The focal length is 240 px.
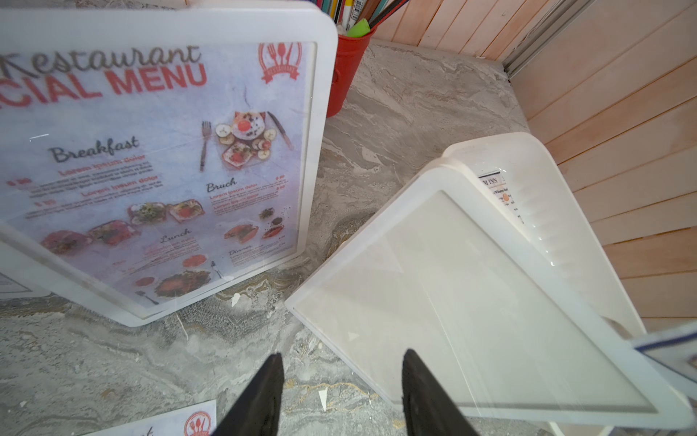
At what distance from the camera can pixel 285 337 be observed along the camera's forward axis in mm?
255

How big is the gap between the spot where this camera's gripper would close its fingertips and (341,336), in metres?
0.149

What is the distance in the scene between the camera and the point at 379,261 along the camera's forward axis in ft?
0.491

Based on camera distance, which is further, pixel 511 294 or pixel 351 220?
pixel 351 220

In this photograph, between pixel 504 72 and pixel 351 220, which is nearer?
pixel 351 220

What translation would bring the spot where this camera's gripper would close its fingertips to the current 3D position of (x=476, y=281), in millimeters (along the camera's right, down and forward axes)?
(67, -23, 26)

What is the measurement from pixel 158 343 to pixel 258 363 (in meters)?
0.090

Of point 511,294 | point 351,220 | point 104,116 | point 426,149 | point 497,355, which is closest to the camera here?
point 104,116

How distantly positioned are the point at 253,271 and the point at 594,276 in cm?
48.8

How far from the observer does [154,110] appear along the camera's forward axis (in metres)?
0.097

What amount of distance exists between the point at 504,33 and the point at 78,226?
742 millimetres

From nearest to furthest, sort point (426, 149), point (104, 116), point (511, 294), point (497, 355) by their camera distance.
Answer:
point (104, 116), point (511, 294), point (497, 355), point (426, 149)

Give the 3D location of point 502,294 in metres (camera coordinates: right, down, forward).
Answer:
(0.078, 0.033, 0.118)

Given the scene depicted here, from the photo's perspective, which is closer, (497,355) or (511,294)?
(511,294)

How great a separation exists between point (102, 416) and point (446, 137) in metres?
0.528

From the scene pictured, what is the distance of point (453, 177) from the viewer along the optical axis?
4.06 inches

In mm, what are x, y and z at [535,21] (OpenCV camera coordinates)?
(413, -404, 522)

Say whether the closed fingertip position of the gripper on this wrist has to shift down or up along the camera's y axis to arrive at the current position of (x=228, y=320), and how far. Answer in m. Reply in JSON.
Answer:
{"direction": "down", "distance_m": 0.040}

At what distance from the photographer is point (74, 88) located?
0.264 feet

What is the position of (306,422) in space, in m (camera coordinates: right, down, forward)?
(-0.035, 0.183, 0.239)

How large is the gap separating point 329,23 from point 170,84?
0.228 ft

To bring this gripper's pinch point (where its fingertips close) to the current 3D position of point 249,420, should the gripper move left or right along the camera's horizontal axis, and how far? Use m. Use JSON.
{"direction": "left", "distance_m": 0.024}

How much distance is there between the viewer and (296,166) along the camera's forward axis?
0.164 metres

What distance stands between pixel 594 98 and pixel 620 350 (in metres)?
0.607

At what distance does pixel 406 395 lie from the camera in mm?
89

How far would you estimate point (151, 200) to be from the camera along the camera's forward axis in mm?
126

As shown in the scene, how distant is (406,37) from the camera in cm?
47.7
